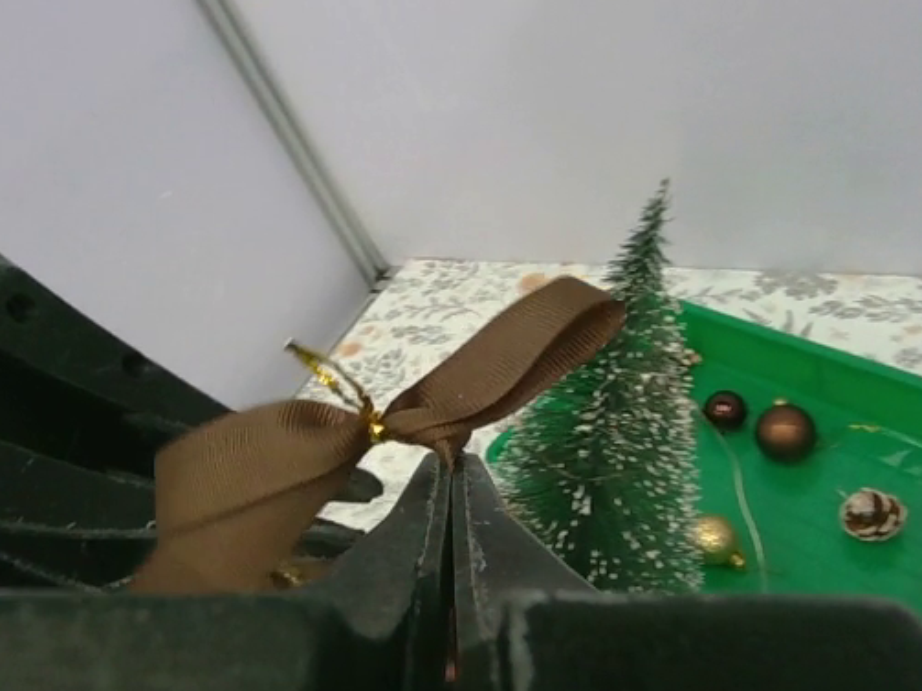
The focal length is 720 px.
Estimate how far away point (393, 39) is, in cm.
77.8
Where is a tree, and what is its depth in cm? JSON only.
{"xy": [598, 473], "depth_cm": 24.8}
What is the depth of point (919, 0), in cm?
51.7
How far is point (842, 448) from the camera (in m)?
0.581
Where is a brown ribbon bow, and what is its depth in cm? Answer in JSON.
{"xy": [252, 475], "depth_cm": 14.0}
